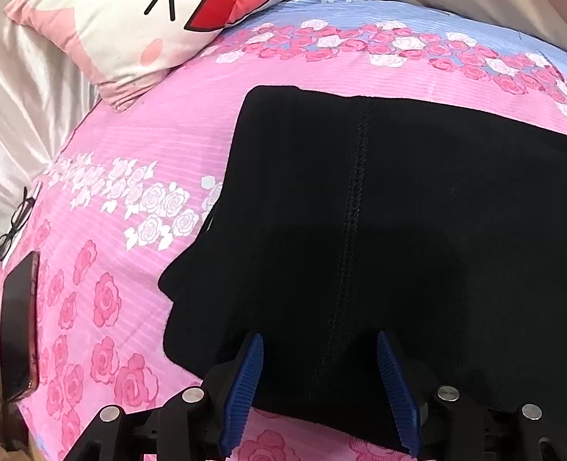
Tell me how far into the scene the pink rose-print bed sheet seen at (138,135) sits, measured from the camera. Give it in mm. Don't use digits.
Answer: Two hundred seventy-nine millimetres
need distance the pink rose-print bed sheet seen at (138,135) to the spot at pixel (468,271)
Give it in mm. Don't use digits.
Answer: Three hundred sixteen millimetres
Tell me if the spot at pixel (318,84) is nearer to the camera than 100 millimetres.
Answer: No
